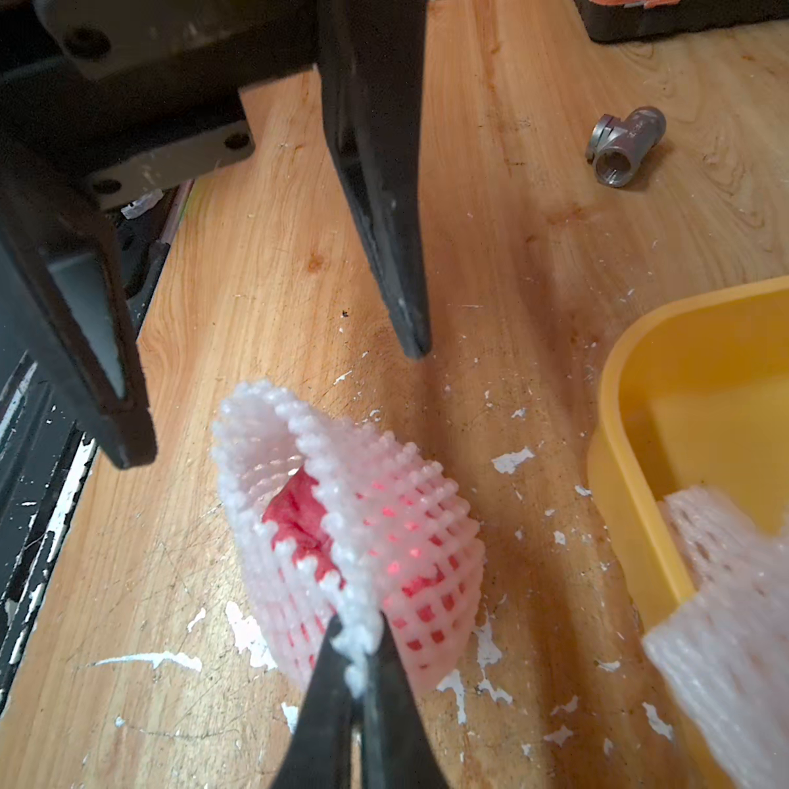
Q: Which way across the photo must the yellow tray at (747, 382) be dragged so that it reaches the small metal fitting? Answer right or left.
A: left
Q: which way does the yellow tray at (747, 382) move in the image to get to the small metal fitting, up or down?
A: up
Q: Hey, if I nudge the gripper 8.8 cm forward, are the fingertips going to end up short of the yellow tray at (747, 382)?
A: Yes
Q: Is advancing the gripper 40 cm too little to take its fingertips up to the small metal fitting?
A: No
